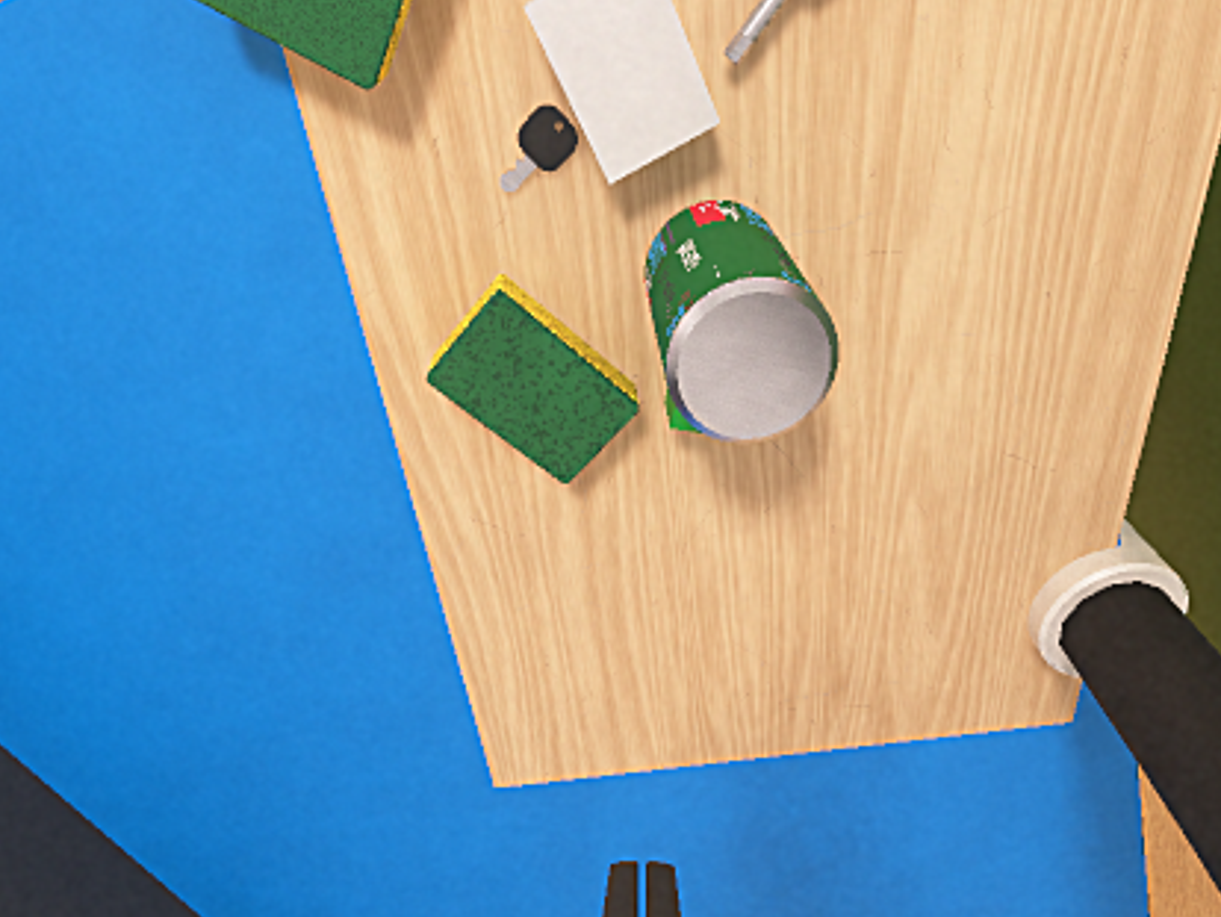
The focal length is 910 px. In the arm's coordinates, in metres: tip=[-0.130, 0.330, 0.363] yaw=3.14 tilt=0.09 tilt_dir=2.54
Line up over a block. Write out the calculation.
Block: pixel (623, 57)
Where the gripper would land: (587, 199)
Offset right in the picture: about 0.015 m
Offset up in the picture: about 0.060 m
Picture right, in the arm's axes = (cos(yaw), sin(yaw)) = (cos(3.14), sin(3.14)) = (-1.000, 0.002)
Picture up, in the arm's axes = (-sin(yaw), cos(yaw)) = (-0.002, -1.000)
Move = offset right * picture right + offset up * picture up = 0.015 * (-1.000, 0.002) + 0.060 * (-0.002, -1.000) = (-0.015, -0.060) m
Target = tip + move = (-0.130, 0.330) + (-0.015, -0.060) = (-0.145, 0.270) m
Length of the move = sqrt((-0.015)^2 + (-0.060)^2) = 0.062 m
Lined up to begin with (within 0.02 m)? 0.062 >= 0.02, so no
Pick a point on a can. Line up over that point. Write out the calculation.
Can: pixel (735, 325)
Where the gripper would land: (587, 199)
Offset right in the picture: about 0.051 m
Offset up in the picture: about -0.017 m
Picture right, in the arm's axes = (cos(yaw), sin(yaw)) = (cos(3.14), sin(3.14)) = (-1.000, 0.002)
Picture up, in the arm's axes = (-sin(yaw), cos(yaw)) = (-0.002, -1.000)
Move = offset right * picture right + offset up * picture up = 0.051 * (-1.000, 0.002) + (-0.017) * (-0.002, -1.000) = (-0.051, 0.017) m
Target = tip + move = (-0.130, 0.330) + (-0.051, 0.017) = (-0.181, 0.347) m
Length of the move = sqrt((-0.051)^2 + 0.017^2) = 0.054 m
Lined up to begin with (within 0.02 m)? 0.054 >= 0.02, so no
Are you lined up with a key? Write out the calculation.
Key: pixel (541, 145)
Where the gripper would land: (587, 199)
Offset right in the picture: about -0.020 m
Offset up in the picture: about 0.023 m
Picture right, in the arm's axes = (cos(yaw), sin(yaw)) = (cos(3.14), sin(3.14)) = (-1.000, 0.002)
Picture up, in the arm's axes = (-sin(yaw), cos(yaw)) = (-0.002, -1.000)
Move = offset right * picture right + offset up * picture up = -0.020 * (-1.000, 0.002) + 0.023 * (-0.002, -1.000) = (0.020, -0.023) m
Target = tip + move = (-0.130, 0.330) + (0.020, -0.023) = (-0.110, 0.307) m
Length of the move = sqrt(0.020^2 + (-0.023)^2) = 0.030 m
Lined up (within 0.02 m)? 0.030 >= 0.02, so no
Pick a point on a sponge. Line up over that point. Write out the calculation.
Sponge: pixel (532, 381)
Where the gripper would land: (587, 199)
Offset right in the picture: about -0.030 m
Offset up in the picture: about -0.076 m
Picture right, in the arm's axes = (cos(yaw), sin(yaw)) = (cos(3.14), sin(3.14)) = (-1.000, 0.002)
Picture up, in the arm's axes = (-sin(yaw), cos(yaw)) = (-0.002, -1.000)
Move = offset right * picture right + offset up * picture up = -0.030 * (-1.000, 0.002) + (-0.076) * (-0.002, -1.000) = (0.030, 0.076) m
Target = tip + move = (-0.130, 0.330) + (0.030, 0.076) = (-0.100, 0.406) m
Length of the move = sqrt(0.030^2 + 0.076^2) = 0.082 m
Lined up to begin with (within 0.02 m)? 0.082 >= 0.02, so no
